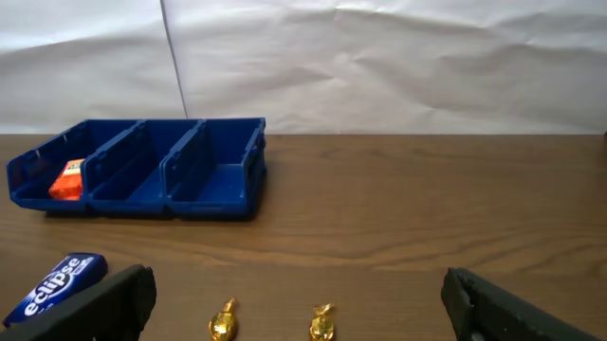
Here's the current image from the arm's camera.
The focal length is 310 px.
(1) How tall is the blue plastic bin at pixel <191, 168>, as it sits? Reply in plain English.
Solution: As it sits, the blue plastic bin at pixel <191, 168> is 3.2 in tall.
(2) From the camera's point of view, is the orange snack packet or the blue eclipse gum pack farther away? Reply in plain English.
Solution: Depth comparison of the blue eclipse gum pack and the orange snack packet: the farther is the orange snack packet.
